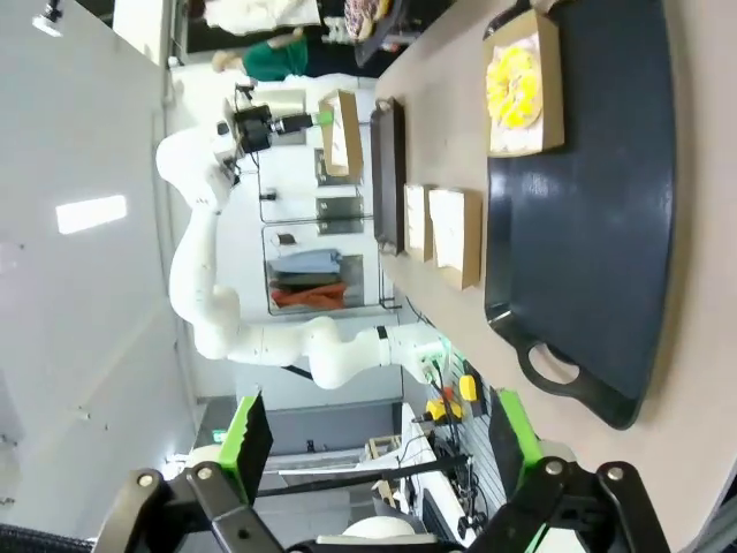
Need to know if pixel 77,341 is further from the camera than pixel 256,296. Yes or no?
No.
Depth estimate for pixel 472,169, please. Use metres. A rough figure will do. Just the number.
0.6
What is the range offset of pixel 147,134 behind pixel 519,434 (metres)? A rough figure will do. Just the number.
3.4
How far does pixel 356,444 lie from the point of view of this shot (metres)? A rough figure will do. Just the number.
4.8
